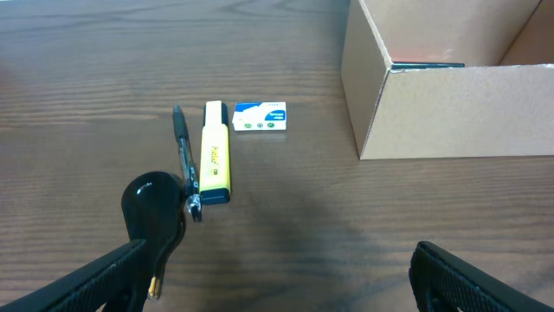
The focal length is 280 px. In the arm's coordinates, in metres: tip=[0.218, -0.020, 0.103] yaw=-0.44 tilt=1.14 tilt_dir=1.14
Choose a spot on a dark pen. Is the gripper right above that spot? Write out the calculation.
Dark pen: pixel (193, 204)
Going straight down, the gripper lands: below the picture
Offset right in the picture ~ -0.071 m
Offset up in the picture ~ 0.077 m
Picture right, in the arm's axes = (cos(yaw), sin(yaw)) = (cos(-0.44), sin(-0.44)) = (0.905, -0.426)
Picture up, in the arm's axes = (-sin(yaw), cos(yaw)) = (0.426, 0.905)
Move = offset right * picture right + offset up * picture up = -0.071 * (0.905, -0.426) + 0.077 * (0.426, 0.905) = (-0.031, 0.100) m
Target = tip + move = (0.218, -0.020) + (-0.031, 0.100) = (0.187, 0.080) m
Length of the move = sqrt((-0.031)**2 + 0.100**2) = 0.105 m
Lined up (within 0.02 m)? 0.105 >= 0.02, so no
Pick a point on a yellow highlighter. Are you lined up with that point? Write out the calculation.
Yellow highlighter: pixel (214, 157)
Going straight down, the gripper lands: below the picture
Offset right in the picture ~ -0.060 m
Offset up in the picture ~ 0.122 m
Picture right, in the arm's axes = (cos(yaw), sin(yaw)) = (cos(-0.44), sin(-0.44)) = (0.905, -0.426)
Picture up, in the arm's axes = (-sin(yaw), cos(yaw)) = (0.426, 0.905)
Move = offset right * picture right + offset up * picture up = -0.060 * (0.905, -0.426) + 0.122 * (0.426, 0.905) = (-0.002, 0.136) m
Target = tip + move = (0.218, -0.020) + (-0.002, 0.136) = (0.216, 0.116) m
Length of the move = sqrt((-0.002)**2 + 0.136**2) = 0.136 m
Lined up (within 0.02 m)? 0.136 >= 0.02, so no
